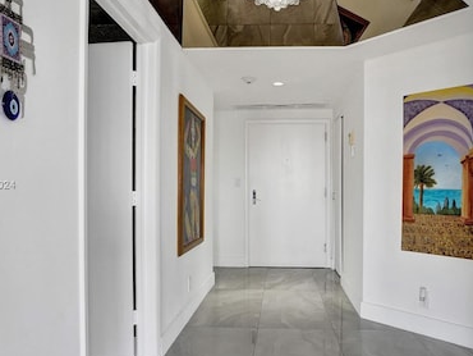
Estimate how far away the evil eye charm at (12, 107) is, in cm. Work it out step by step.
Edges: (9, 90), (13, 121)
Actual size ~ 9.4 cm
Apparent size = sqrt((13 - 9)**2 + (121 - 90)**2) = 31 px
Focal length ~ 380 px
Depth = focal length * actual size / apparent size = 380 * 9.4 / 31 = 115.2 cm
